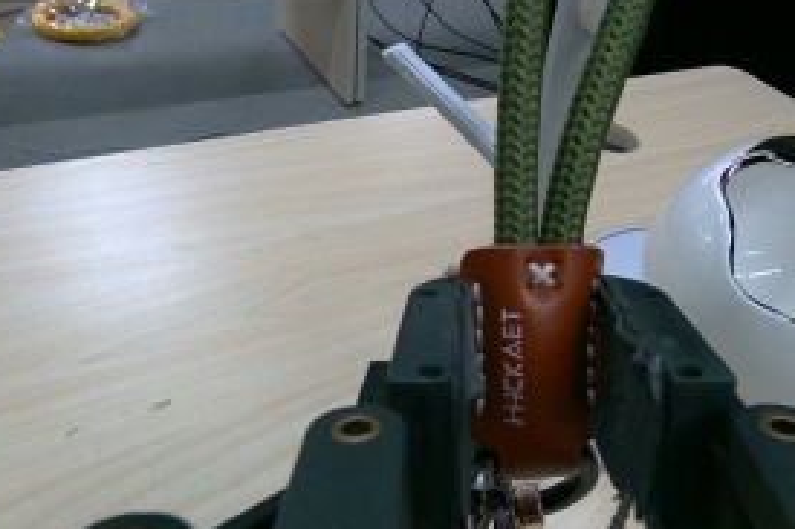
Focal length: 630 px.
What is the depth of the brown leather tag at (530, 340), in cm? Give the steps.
True size ≈ 3.5 cm
Edges: (530, 247), (530, 478)
Apparent size = 478 - 247 = 231 px
Distance = focal length × true size / apparent size = 630 × 3.5 / 231 = 9.5 cm
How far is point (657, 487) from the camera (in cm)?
7.7
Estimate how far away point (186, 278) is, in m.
0.317
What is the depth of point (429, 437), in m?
0.075
